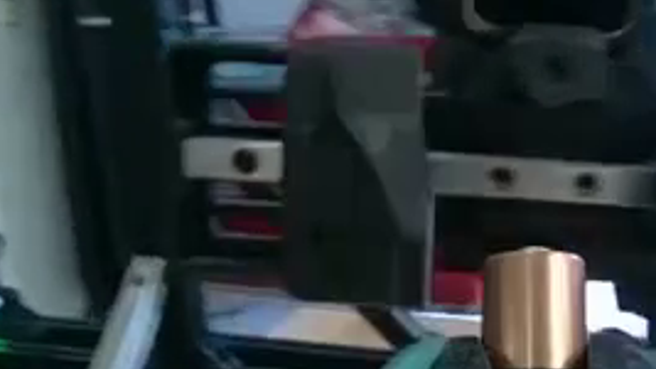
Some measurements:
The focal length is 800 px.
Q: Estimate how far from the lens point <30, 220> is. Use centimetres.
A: The camera sees point <30, 220> at a depth of 293.4 centimetres.
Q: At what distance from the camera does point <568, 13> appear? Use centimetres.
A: Point <568, 13> lies at roughly 19.4 centimetres from the camera.
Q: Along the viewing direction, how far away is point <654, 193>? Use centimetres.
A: From the lens, point <654, 193> is about 17.5 centimetres away.
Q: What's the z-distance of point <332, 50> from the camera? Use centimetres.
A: Point <332, 50> appears at a camera distance of 16.8 centimetres.
